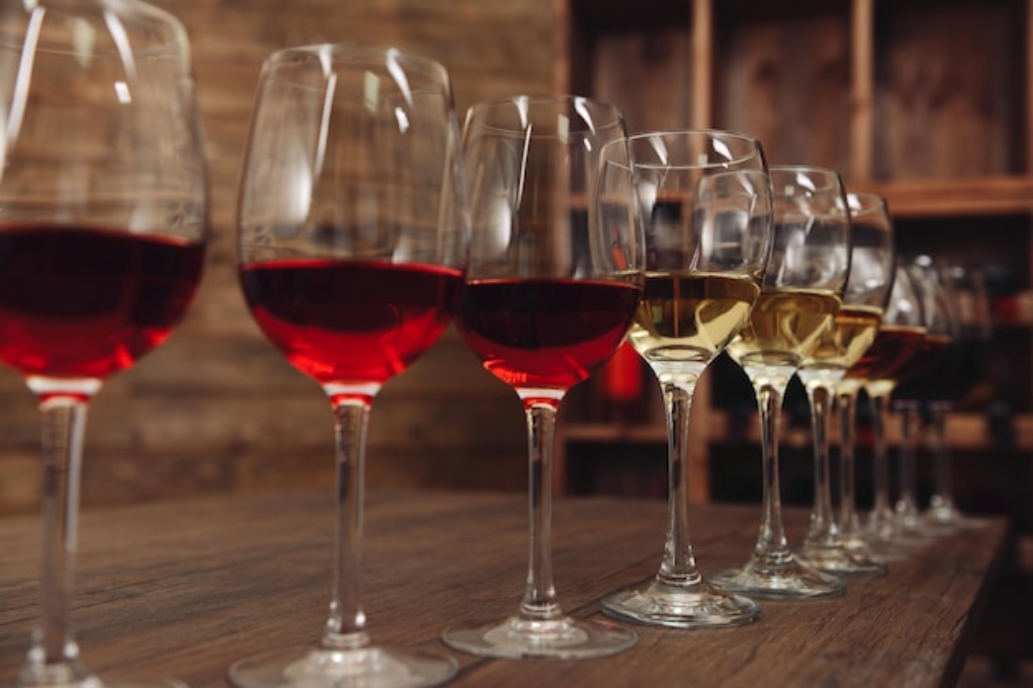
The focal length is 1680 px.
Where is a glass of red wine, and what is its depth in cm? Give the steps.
Location: (547, 314)
Edges: (542, 655), (551, 96)
Size in pixels = sqrt((551 - 542)**2 + (655 - 96)**2) = 559 px
True size ~ 21.6 cm
Depth = focal length * true size / size in pixels = 1680 * 21.6 / 559 = 64.9 cm
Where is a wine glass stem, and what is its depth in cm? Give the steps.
Location: (349, 523)
Edges: (345, 645), (352, 398)
Size in pixels = sqrt((352 - 345)**2 + (645 - 398)**2) = 247 px
True size ~ 8.3 cm
Depth = focal length * true size / size in pixels = 1680 * 8.3 / 247 = 56.5 cm
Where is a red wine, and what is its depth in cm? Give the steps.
Location: (350, 314)
Edges: (251, 311), (449, 317)
Size in pixels = sqrt((449 - 251)**2 + (317 - 311)**2) = 198 px
True size ~ 6.8 cm
Depth = focal length * true size / size in pixels = 1680 * 6.8 / 198 = 57.7 cm
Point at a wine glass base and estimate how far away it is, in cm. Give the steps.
Location: (542, 639)
Edges: (443, 639), (637, 639)
Size in pixels = 637 - 443 = 194 px
True size ~ 7.1 cm
Depth = focal length * true size / size in pixels = 1680 * 7.1 / 194 = 61.5 cm
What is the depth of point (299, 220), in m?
0.568
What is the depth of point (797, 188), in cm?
85.8
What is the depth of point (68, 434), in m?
0.528
